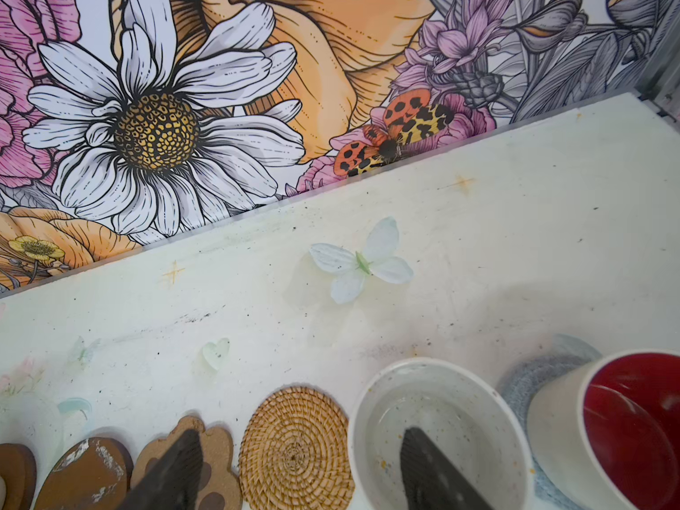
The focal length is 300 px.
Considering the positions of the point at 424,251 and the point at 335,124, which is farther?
the point at 335,124

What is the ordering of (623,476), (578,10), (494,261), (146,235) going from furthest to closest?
1. (146,235)
2. (578,10)
3. (494,261)
4. (623,476)

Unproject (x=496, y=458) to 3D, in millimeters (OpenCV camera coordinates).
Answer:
(91, 113, 185)

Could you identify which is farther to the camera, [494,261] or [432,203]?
[432,203]

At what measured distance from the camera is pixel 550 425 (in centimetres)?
19.9

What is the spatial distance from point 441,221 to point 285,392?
23.8 cm

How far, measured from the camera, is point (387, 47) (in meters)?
0.316

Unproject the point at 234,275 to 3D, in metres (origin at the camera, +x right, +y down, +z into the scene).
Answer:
(-0.135, 0.025, 0.362)

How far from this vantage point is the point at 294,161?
39.3 centimetres

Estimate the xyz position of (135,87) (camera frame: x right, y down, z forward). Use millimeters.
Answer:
(-201, -153, 278)

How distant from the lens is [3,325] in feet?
1.271

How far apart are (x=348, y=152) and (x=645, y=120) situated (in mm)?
312

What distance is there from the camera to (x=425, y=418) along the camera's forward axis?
244mm

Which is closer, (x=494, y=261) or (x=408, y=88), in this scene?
(x=494, y=261)

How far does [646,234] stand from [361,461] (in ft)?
1.050

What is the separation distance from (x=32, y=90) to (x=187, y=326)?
0.264m

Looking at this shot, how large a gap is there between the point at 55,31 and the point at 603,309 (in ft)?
1.671

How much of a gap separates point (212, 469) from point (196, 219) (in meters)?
0.309

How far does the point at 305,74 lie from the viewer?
0.312 metres

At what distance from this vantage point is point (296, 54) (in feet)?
0.973

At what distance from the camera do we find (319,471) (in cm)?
24.1

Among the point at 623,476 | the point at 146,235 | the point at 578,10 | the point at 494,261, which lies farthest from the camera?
the point at 146,235

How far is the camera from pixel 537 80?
39.3 centimetres
